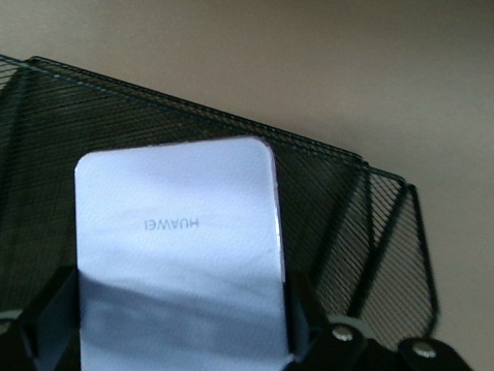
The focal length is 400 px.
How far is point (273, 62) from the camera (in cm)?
27.9
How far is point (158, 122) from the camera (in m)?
0.275
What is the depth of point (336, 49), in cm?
28.1
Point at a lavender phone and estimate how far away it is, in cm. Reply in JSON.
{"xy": [177, 250], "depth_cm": 13.8}
